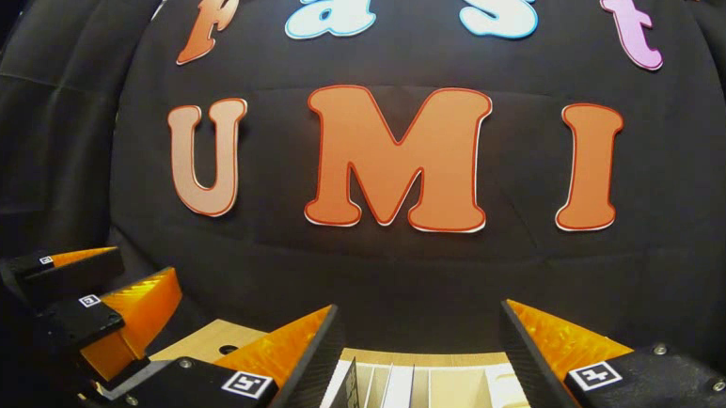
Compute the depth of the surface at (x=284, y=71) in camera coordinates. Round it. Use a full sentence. The z-distance from the camera to the surface at (x=284, y=71) is 58 cm.
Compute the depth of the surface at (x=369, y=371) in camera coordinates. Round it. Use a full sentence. The z-distance from the camera to the surface at (x=369, y=371) is 36 cm.
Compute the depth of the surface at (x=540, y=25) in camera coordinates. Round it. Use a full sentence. The z-distance from the camera to the surface at (x=540, y=25) is 45 cm.
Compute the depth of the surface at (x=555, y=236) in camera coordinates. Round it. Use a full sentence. The z-distance from the camera to the surface at (x=555, y=236) is 51 cm.
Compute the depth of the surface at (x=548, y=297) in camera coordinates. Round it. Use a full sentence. The z-distance from the camera to the surface at (x=548, y=297) is 54 cm.
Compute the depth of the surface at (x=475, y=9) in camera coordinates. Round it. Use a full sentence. The z-distance from the camera to the surface at (x=475, y=9) is 48 cm.
